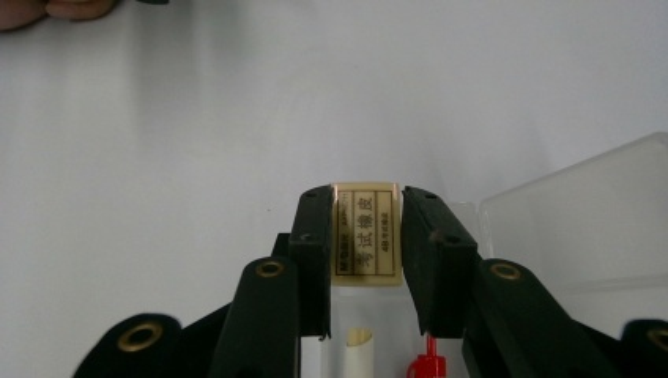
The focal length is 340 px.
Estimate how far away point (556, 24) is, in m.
0.23
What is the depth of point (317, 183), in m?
0.18
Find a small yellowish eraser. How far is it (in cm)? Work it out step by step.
Pixel: (364, 208)
Opposite edges: (367, 183), (367, 285)
Apparent size = 285 − 183 = 102 px
True size ≈ 2.6 cm
Depth = focal length × true size / apparent size = 340 × 2.6 / 102 = 8.7 cm
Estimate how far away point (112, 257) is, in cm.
16.9
